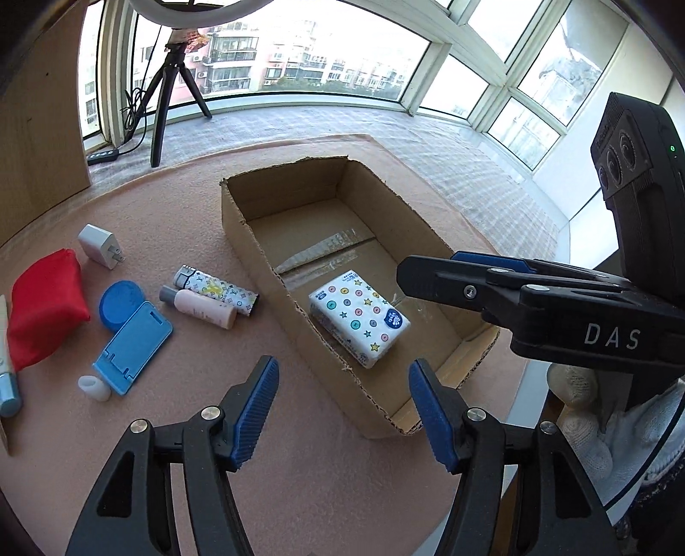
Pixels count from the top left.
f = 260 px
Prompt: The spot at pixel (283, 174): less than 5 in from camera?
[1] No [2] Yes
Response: 1

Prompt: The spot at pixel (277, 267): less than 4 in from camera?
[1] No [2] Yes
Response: 1

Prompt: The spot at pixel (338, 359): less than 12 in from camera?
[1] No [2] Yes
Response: 2

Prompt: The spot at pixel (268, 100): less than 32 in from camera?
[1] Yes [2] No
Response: 1

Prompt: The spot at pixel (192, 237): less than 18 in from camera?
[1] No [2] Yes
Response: 2

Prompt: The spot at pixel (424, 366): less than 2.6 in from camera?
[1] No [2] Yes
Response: 1

